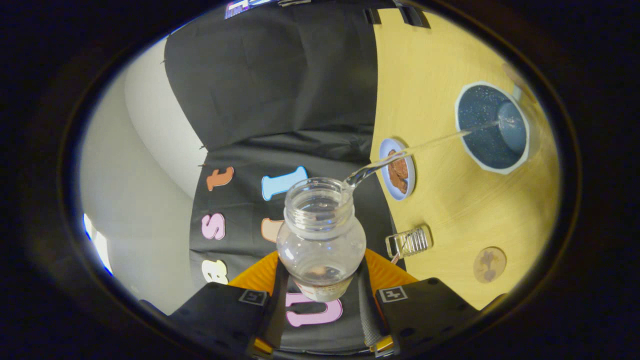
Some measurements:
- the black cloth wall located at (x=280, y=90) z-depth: 84 cm.
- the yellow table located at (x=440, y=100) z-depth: 19 cm.
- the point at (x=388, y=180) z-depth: 55 cm.
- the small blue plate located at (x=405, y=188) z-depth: 42 cm.
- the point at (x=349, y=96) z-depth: 88 cm.
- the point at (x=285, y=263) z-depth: 10 cm.
